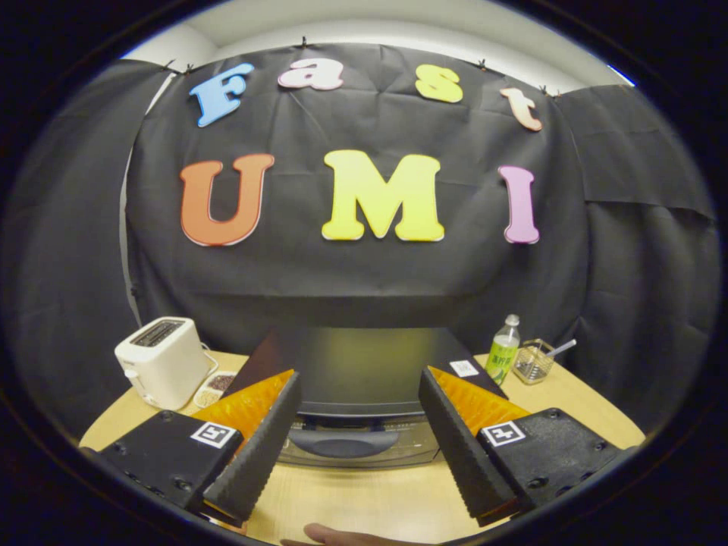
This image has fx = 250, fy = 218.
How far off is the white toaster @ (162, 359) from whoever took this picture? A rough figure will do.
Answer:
0.30 meters
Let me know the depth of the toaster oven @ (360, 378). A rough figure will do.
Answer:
0.27 meters
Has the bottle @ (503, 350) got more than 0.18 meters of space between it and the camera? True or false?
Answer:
true
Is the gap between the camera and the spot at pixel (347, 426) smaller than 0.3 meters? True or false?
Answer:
true
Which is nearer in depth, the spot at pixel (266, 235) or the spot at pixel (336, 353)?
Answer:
the spot at pixel (336, 353)
